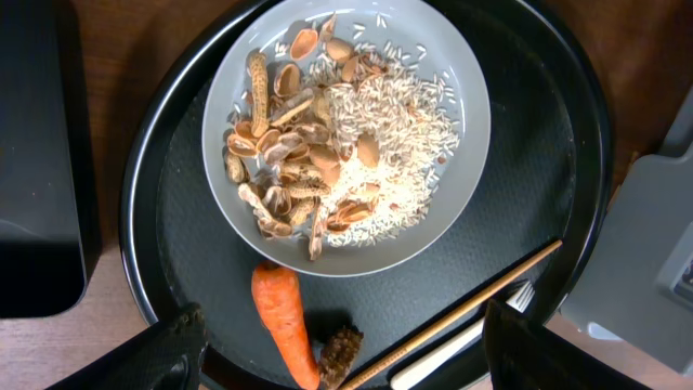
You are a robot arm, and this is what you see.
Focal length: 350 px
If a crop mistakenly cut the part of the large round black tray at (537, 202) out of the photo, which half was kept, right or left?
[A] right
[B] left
[B] left
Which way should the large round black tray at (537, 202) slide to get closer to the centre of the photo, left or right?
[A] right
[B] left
[B] left
